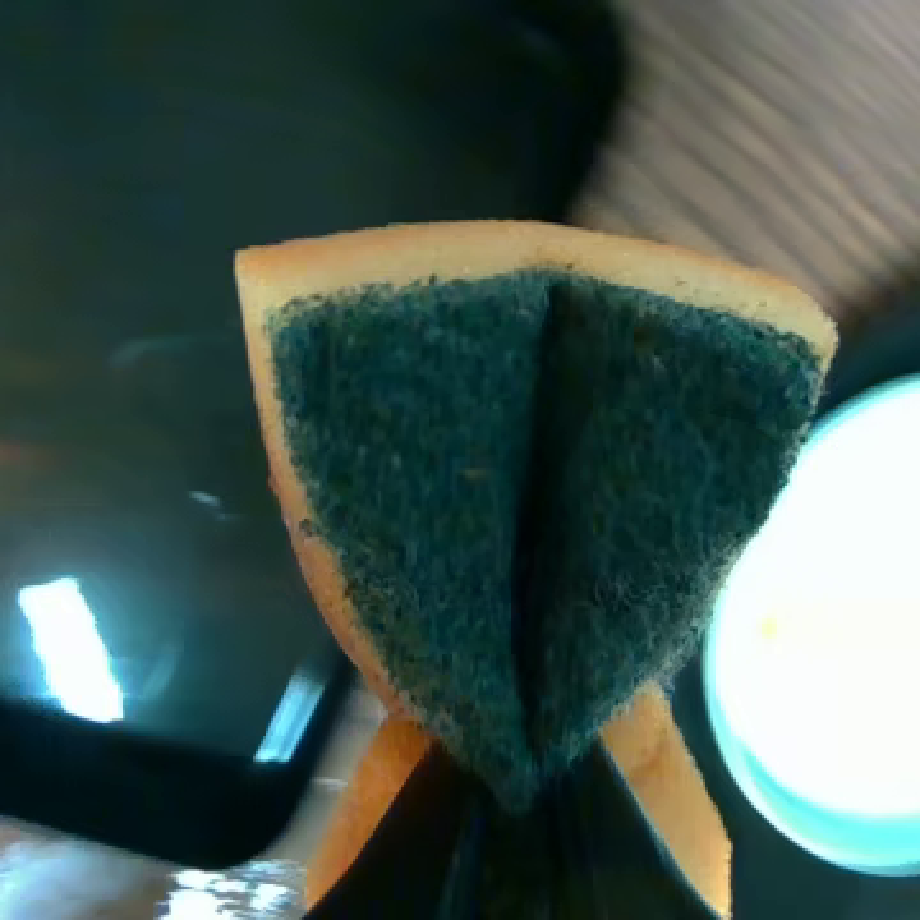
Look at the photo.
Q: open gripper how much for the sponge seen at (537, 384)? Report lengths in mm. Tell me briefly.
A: 44 mm or so.
